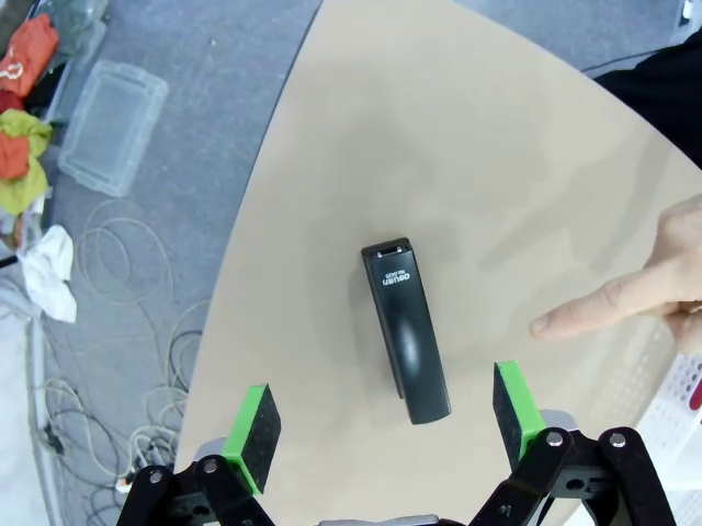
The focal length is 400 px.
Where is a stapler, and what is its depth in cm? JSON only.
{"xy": [405, 333], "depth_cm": 22.9}
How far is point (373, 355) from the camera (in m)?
0.286
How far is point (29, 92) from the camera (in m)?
0.827
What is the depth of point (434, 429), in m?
0.306
